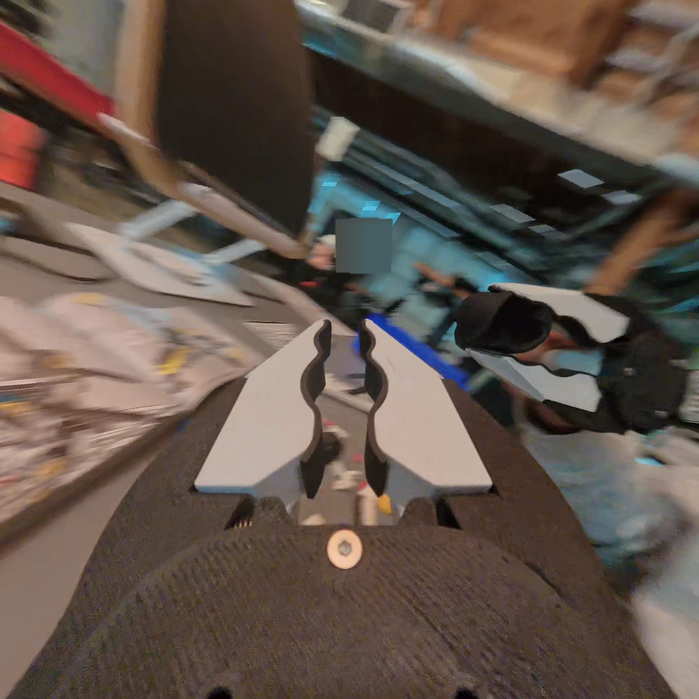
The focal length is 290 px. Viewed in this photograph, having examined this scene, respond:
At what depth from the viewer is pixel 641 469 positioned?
300mm

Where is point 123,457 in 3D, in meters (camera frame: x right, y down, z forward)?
(-0.127, 0.061, 0.165)

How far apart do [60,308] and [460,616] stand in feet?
0.957

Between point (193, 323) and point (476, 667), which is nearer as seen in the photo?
point (476, 667)

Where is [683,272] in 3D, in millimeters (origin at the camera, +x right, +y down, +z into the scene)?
(3317, -768, 2912)

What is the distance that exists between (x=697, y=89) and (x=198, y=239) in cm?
504.0

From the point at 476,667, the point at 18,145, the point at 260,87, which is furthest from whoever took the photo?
the point at 18,145

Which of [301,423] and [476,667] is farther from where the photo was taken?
[301,423]

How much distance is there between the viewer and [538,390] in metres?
0.206

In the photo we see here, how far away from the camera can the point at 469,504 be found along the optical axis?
0.061 metres

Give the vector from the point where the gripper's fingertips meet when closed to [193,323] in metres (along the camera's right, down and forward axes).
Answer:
(-0.190, -0.017, 0.204)

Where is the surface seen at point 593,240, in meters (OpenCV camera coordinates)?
(2.937, -1.312, 3.528)

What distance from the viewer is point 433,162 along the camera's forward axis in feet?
15.389

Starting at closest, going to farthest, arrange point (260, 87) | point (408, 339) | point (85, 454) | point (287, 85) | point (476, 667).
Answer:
point (476, 667) → point (85, 454) → point (260, 87) → point (287, 85) → point (408, 339)

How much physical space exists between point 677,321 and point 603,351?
4876mm

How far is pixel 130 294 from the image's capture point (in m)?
0.335

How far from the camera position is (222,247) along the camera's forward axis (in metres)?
4.343

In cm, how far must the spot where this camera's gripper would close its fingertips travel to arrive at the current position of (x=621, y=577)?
39.9

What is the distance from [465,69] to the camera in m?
2.373

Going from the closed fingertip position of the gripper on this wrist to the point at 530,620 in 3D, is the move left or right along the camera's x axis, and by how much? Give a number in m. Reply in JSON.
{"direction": "right", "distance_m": 0.026}

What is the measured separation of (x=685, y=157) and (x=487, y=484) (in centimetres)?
322.2

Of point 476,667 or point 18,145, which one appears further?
point 18,145

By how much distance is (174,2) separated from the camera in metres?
0.276

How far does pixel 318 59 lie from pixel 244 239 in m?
3.497

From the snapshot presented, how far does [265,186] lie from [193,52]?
150 millimetres

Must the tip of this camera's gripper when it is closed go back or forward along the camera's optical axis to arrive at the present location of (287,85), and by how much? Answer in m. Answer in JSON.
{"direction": "forward", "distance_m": 0.304}

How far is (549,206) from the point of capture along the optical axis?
395.9 centimetres
